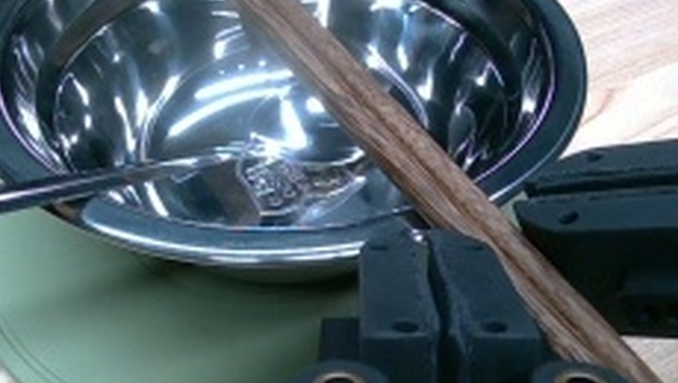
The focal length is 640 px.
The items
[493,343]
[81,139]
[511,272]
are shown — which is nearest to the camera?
[493,343]

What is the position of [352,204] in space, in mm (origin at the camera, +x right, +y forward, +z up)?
(4, 173, -4)

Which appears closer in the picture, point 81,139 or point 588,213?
point 588,213

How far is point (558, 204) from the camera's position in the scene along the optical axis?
0.320 feet

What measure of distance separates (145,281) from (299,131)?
0.198 feet

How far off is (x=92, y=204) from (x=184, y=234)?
18mm

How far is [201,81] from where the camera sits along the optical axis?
0.634 ft

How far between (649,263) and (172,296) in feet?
0.357

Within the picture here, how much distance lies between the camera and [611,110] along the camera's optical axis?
21.8 cm

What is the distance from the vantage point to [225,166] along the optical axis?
0.172m

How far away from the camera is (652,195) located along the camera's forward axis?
0.090m

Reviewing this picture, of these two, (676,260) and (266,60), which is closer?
(676,260)

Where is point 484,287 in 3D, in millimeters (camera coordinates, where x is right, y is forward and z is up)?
(18, 78, -12)

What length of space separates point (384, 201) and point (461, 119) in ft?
0.101

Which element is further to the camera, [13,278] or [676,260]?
[13,278]

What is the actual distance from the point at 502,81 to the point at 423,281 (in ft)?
0.319

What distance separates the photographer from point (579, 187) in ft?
0.344

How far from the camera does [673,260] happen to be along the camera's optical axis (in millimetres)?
86

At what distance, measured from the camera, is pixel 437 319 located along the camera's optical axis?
0.073 meters

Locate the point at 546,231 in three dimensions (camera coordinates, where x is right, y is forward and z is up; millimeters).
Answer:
(31, 95, -6)

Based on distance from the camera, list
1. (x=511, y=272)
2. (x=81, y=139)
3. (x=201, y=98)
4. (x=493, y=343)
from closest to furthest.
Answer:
1. (x=493, y=343)
2. (x=511, y=272)
3. (x=81, y=139)
4. (x=201, y=98)

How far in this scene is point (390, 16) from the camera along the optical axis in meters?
0.197

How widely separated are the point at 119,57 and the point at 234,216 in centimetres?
5.5
